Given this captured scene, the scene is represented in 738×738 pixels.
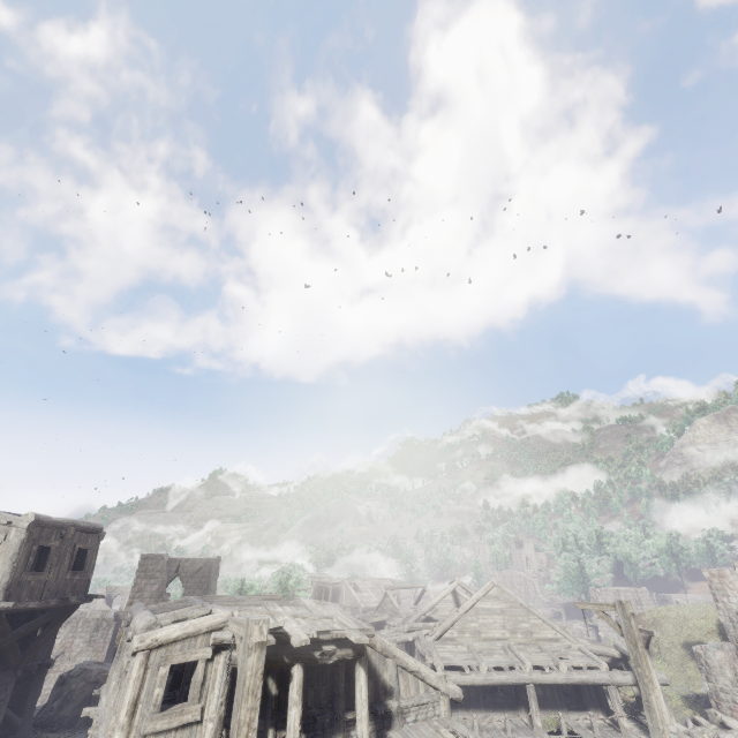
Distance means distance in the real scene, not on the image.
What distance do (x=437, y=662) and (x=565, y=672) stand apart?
6.52 metres

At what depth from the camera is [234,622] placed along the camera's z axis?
6164 mm

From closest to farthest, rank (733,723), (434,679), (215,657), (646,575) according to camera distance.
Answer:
(215,657)
(434,679)
(733,723)
(646,575)

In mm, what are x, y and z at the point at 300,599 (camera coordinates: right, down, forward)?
(-2638, 8845, 14188)

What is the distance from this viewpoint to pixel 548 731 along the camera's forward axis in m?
17.8

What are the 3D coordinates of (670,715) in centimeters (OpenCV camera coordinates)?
(1457, 1674, 1783)

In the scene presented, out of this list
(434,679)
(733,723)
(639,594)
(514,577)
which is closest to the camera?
(434,679)

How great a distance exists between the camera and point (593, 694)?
19.9 m

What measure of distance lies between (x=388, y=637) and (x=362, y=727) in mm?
15875

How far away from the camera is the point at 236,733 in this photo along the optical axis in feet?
15.7

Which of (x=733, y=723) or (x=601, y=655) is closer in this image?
(x=733, y=723)

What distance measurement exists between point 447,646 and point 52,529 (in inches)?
803

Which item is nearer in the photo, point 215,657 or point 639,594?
point 215,657

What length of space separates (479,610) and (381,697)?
10129 mm

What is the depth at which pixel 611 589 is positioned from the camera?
4500 centimetres

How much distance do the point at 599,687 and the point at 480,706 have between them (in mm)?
6634

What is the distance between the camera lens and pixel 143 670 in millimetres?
9523

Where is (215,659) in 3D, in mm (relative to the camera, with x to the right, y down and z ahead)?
(-4319, 8136, 10352)

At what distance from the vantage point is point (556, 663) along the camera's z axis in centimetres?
1898

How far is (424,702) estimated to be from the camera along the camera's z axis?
47.8ft

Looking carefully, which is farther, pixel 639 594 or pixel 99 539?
pixel 639 594

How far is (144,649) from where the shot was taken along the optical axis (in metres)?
9.69

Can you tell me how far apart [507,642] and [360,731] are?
1331cm
